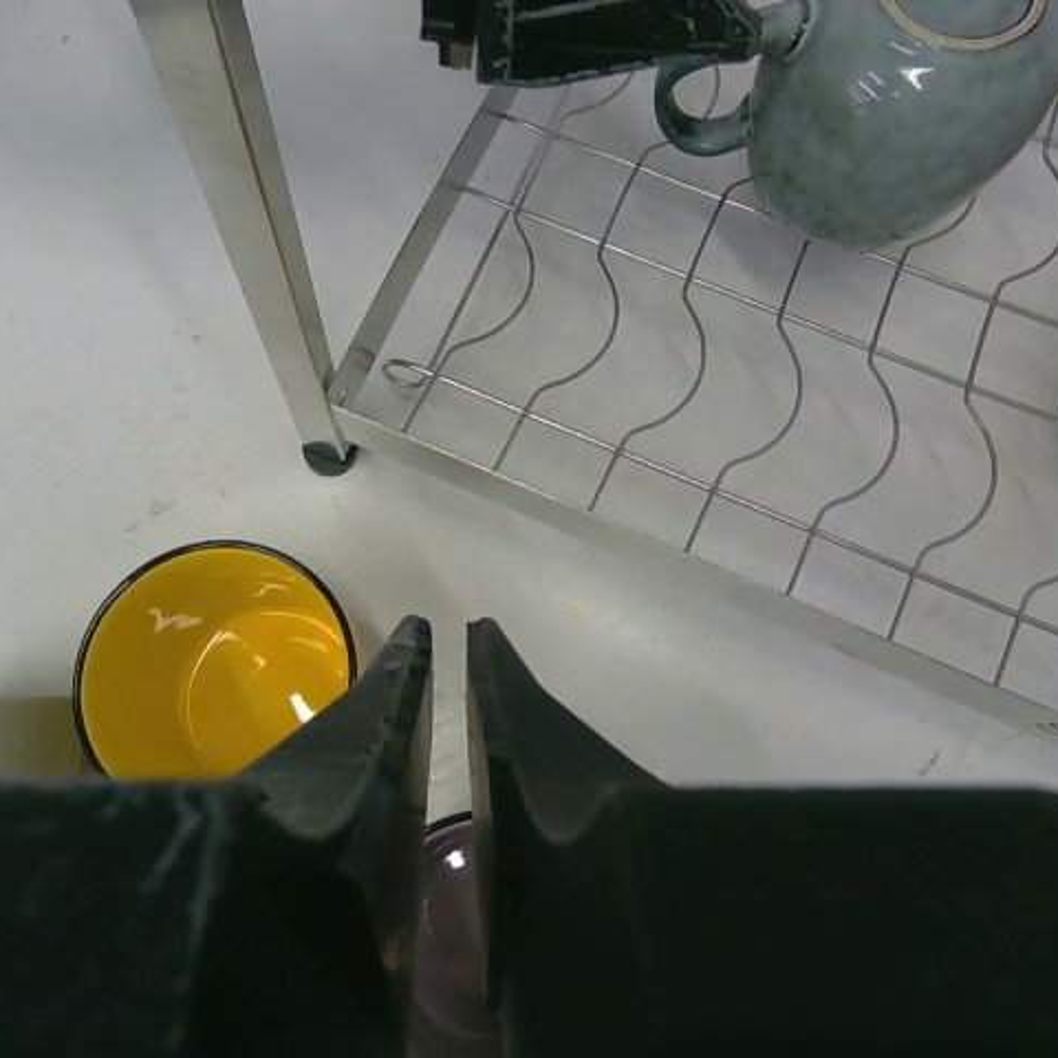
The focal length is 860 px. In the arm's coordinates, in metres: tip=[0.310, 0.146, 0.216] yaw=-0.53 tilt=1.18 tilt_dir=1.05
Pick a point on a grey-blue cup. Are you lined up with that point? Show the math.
Grey-blue cup: pixel (887, 109)
Where the gripper would land if lowered straight down: (465, 726)
Error right in the image ≈ 0.136 m
Error up in the image ≈ 0.184 m
Image right, in the arm's axes = (cos(yaw), sin(yaw)) = (cos(-0.53), sin(-0.53)) = (0.863, -0.506)
Image up, in the arm's axes = (-sin(yaw), cos(yaw)) = (0.506, 0.863)
Move = error right × image right + error up × image up = 0.136 × (0.863, -0.506) + 0.184 × (0.506, 0.863) = (0.210, 0.090) m
Target = tip + move = (0.310, 0.146) + (0.210, 0.090) = (0.520, 0.236) m
Distance to move = √(0.210² + 0.090²) = 0.228 m
Lined up (within 0.02 m)? 0.228 ≥ 0.02, so no
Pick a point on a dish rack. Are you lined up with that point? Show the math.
Dish rack: pixel (878, 446)
Where the gripper would land if lowered straight down: (465, 726)
Error right in the image ≈ 0.178 m
Error up in the image ≈ 0.118 m
Image right, in the arm's axes = (cos(yaw), sin(yaw)) = (cos(-0.53), sin(-0.53)) = (0.863, -0.506)
Image up, in the arm's axes = (-sin(yaw), cos(yaw)) = (0.506, 0.863)
Move = error right × image right + error up × image up = 0.178 × (0.863, -0.506) + 0.118 × (0.506, 0.863) = (0.213, 0.012) m
Target = tip + move = (0.310, 0.146) + (0.213, 0.012) = (0.523, 0.158) m
Distance to move = √(0.213² + 0.012²) = 0.213 m
Lined up (within 0.02 m)? 0.213 ≥ 0.02, so no
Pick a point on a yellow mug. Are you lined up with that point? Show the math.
Yellow mug: pixel (221, 644)
Where the gripper would land if lowered straight down: (465, 726)
Error right in the image ≈ -0.098 m
Error up in the image ≈ 0.031 m
Image right, in the arm's axes = (cos(yaw), sin(yaw)) = (cos(-0.53), sin(-0.53)) = (0.863, -0.506)
Image up, in the arm's axes = (-sin(yaw), cos(yaw)) = (0.506, 0.863)
Move = error right × image right + error up × image up = -0.098 × (0.863, -0.506) + 0.031 × (0.506, 0.863) = (-0.069, 0.076) m
Target = tip + move = (0.310, 0.146) + (-0.069, 0.076) = (0.241, 0.222) m
Distance to move = √((-0.069)² + 0.076²) = 0.103 m
Lined up (within 0.02 m)? 0.103 ≥ 0.02, so no
